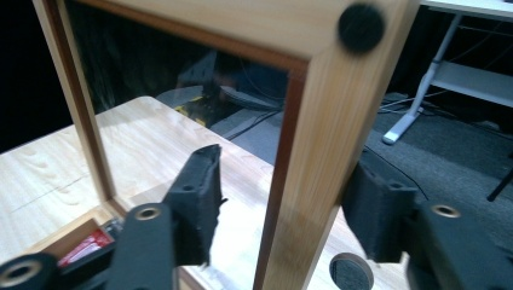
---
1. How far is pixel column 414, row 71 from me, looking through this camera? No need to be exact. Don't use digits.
Six feet
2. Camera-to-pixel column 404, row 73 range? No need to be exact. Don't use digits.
Six feet
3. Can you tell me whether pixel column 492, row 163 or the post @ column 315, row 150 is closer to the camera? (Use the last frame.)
The post @ column 315, row 150
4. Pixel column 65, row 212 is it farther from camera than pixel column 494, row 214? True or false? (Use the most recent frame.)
False
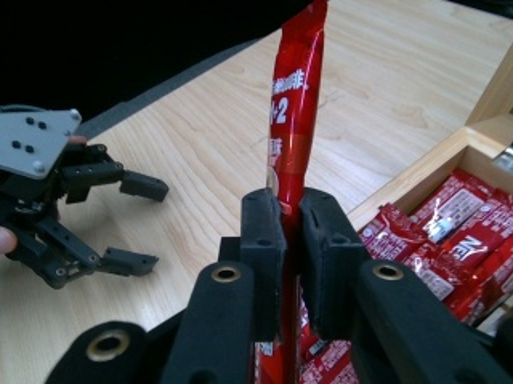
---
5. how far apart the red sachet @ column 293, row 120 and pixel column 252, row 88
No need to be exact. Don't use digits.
One foot
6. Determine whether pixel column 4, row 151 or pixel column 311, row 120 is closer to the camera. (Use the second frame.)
Pixel column 311, row 120
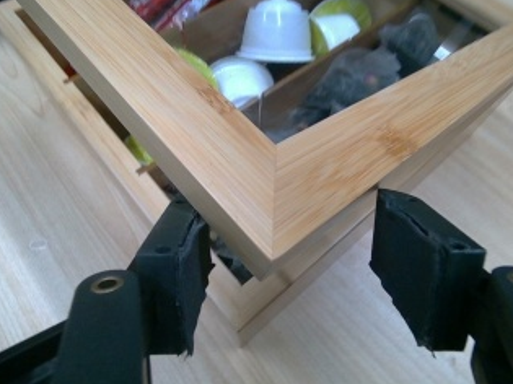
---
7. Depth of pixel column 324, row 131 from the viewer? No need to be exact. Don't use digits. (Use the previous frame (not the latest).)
One foot
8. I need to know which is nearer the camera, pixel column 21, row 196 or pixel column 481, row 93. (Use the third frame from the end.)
Pixel column 21, row 196
